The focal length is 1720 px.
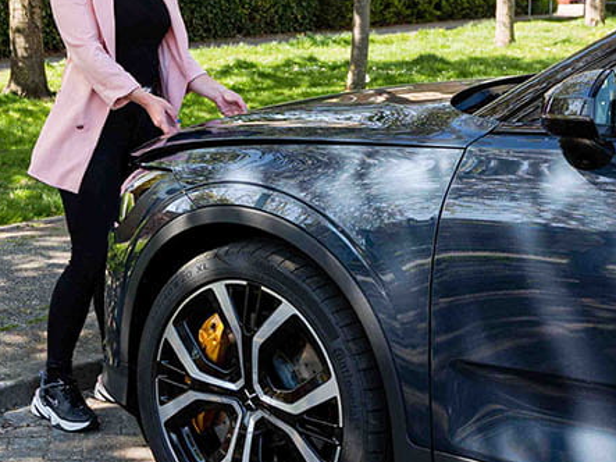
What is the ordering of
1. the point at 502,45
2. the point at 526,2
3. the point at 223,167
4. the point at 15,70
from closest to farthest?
the point at 223,167 → the point at 15,70 → the point at 502,45 → the point at 526,2

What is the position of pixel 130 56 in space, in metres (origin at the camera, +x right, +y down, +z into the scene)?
(-0.55, -0.54, 5.25)

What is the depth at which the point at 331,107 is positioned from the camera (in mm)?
4561

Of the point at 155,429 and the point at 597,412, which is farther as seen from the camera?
the point at 155,429

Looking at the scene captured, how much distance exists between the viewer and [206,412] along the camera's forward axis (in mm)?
4385

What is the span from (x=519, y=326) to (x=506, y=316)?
0.11ft

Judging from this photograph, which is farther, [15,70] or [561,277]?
[15,70]

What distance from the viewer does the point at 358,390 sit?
392cm

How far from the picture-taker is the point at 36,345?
6.11 metres

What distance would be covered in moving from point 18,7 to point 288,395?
1133 cm

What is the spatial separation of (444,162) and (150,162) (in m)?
1.09

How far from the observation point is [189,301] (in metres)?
4.33

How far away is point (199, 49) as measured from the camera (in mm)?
23033

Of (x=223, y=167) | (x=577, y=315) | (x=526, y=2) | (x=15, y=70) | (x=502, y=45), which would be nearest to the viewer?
(x=577, y=315)

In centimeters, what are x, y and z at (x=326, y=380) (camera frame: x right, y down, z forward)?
(4, 35, 402)

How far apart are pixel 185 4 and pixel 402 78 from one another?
854 cm

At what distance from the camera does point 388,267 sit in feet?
12.6

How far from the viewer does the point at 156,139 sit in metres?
4.91

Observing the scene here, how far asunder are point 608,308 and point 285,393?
93 centimetres

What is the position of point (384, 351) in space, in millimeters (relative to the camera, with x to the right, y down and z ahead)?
(168, 267, 3863)

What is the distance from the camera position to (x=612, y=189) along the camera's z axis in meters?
3.54

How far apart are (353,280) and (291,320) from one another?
0.85 ft

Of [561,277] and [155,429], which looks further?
[155,429]
